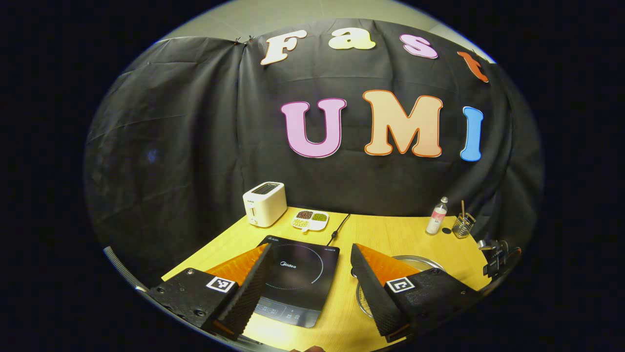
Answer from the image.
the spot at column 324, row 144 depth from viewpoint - 63.5 cm
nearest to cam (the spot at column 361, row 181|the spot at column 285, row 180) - The spot at column 361, row 181
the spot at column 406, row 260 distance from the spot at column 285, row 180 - 63.8 cm
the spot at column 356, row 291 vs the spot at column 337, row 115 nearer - The spot at column 356, row 291
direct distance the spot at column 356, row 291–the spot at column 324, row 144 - 60.4 cm
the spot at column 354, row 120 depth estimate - 56.1 cm
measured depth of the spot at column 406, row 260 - 32.5 cm
